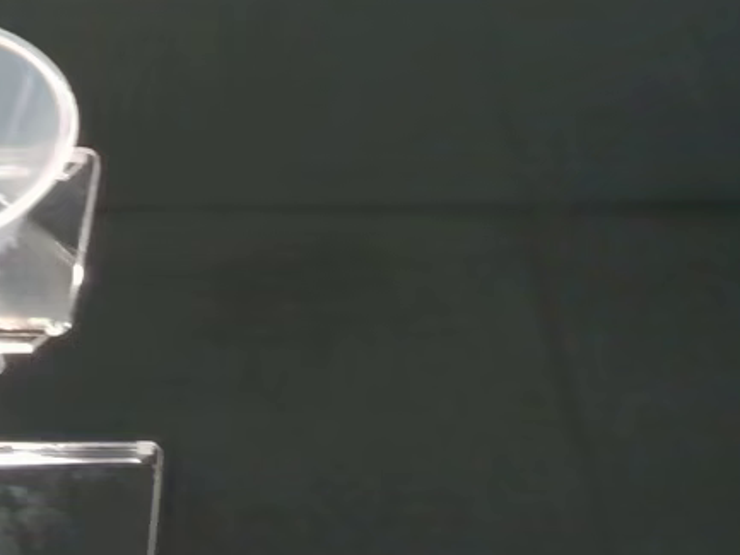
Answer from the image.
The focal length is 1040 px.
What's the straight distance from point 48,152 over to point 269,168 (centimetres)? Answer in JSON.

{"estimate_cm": 32.8}

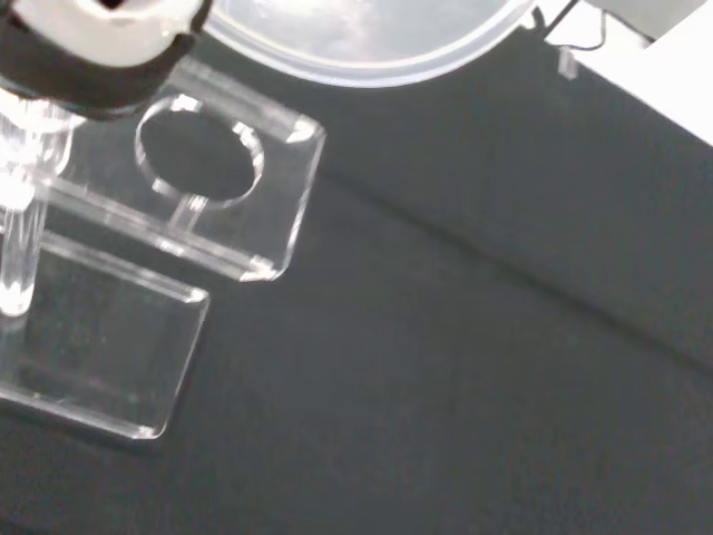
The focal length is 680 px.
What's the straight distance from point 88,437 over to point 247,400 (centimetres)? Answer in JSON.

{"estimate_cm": 9.2}

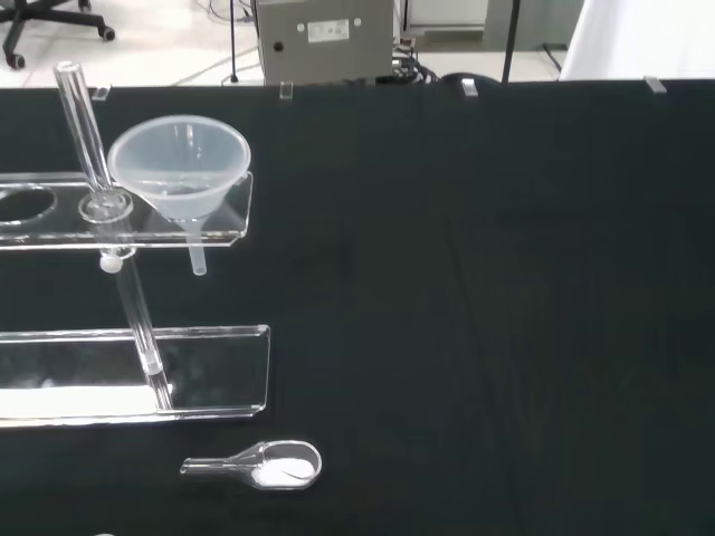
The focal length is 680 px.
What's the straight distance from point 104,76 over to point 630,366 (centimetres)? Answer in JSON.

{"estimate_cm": 194.8}

